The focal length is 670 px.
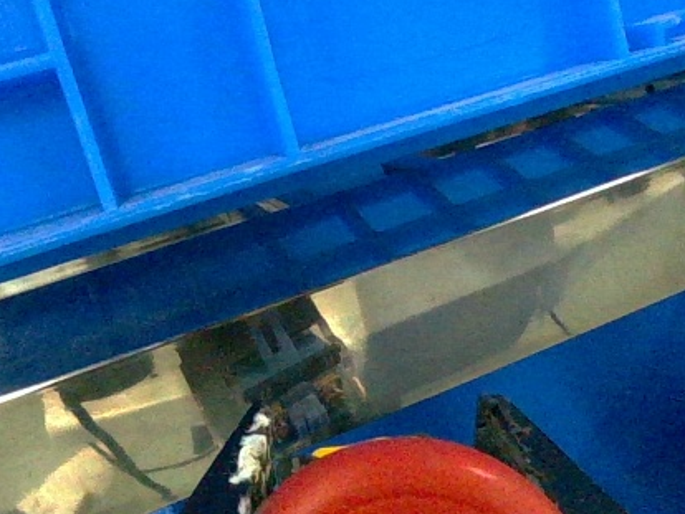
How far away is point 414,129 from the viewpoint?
11.6 cm

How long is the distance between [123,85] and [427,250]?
0.068 m

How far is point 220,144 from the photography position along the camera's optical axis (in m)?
0.111

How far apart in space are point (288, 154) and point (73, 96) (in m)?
0.033

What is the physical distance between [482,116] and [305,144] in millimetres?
31

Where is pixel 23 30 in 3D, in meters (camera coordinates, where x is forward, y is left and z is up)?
(0.096, 0.046, 0.033)

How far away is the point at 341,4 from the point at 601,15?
0.153 ft

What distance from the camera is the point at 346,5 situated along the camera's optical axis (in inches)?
4.52

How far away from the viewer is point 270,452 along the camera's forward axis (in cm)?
8.7

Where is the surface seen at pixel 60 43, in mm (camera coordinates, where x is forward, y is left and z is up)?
(93, 40, 30)

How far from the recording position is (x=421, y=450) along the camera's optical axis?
0.236 feet

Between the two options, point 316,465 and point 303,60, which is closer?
point 316,465

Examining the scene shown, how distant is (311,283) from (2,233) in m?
0.057

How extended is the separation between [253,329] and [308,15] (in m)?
0.059

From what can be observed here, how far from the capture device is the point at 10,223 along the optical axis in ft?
0.346

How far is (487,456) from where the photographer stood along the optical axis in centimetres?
6.6

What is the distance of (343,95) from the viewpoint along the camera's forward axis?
4.69 inches

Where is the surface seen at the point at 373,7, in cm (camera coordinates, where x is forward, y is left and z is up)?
(11.6, -0.5, 4.3)

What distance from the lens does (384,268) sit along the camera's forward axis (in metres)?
0.137
